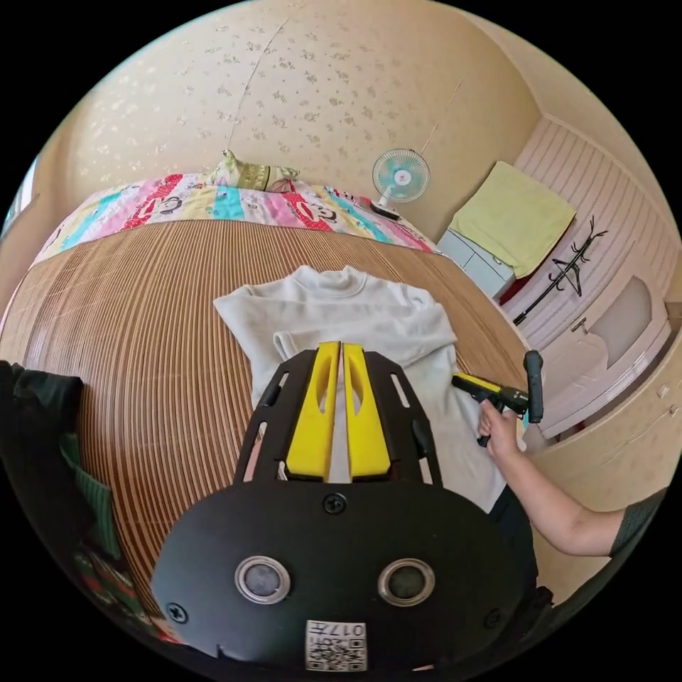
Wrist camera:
Operator: Give me the range from the camera to the point at (305, 204).
Robot: 0.96 m
Operator: Could you estimate how far the point at (320, 183) is from the camera?
Robot: 1.33 m
Operator: The point at (425, 229) is how far from the camera?
Robot: 2.11 m
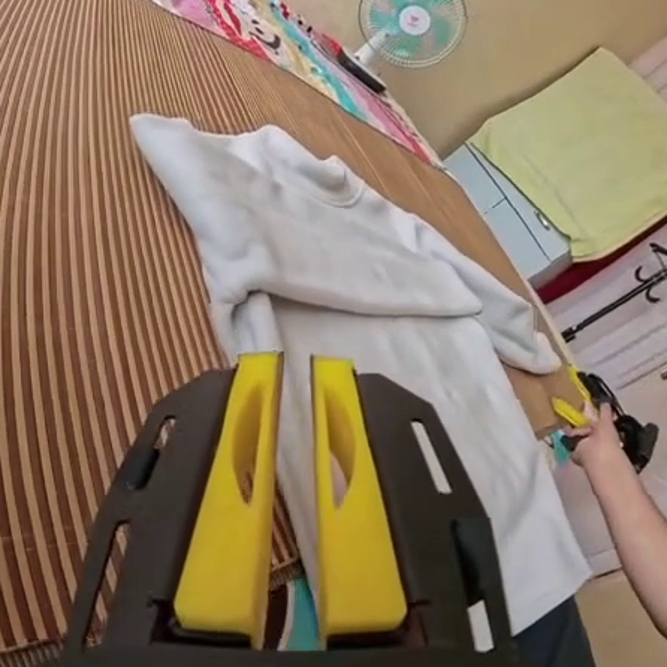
Operator: Give me the range from the camera to the point at (425, 204).
Robot: 1.07 m
Operator: Could you estimate how far the point at (637, 241) is from the camera?
Robot: 2.35 m
Operator: The point at (340, 36) is how far from the camera?
Robot: 1.80 m
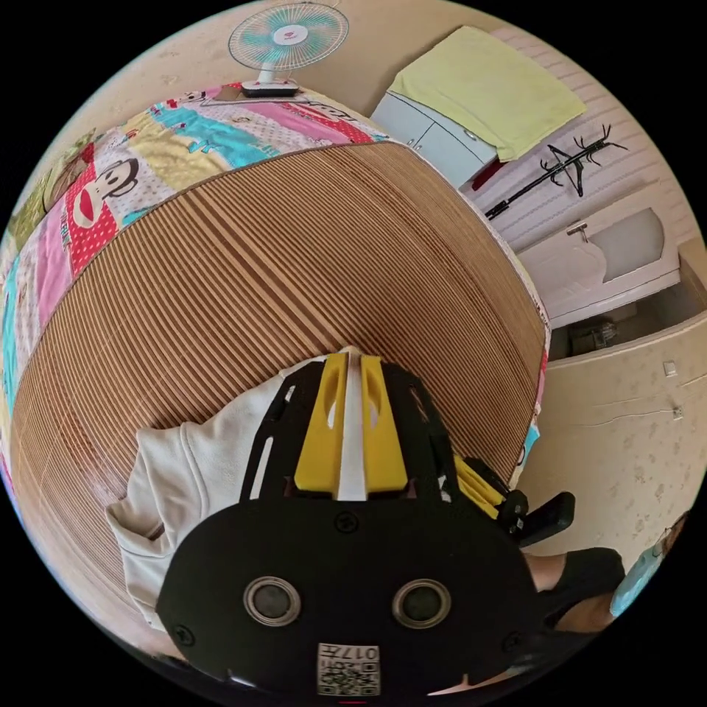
Operator: Give me the range from the camera to the point at (514, 211).
Robot: 1.41 m
Operator: Could you estimate how far the point at (508, 216) is from the camera?
Robot: 1.49 m
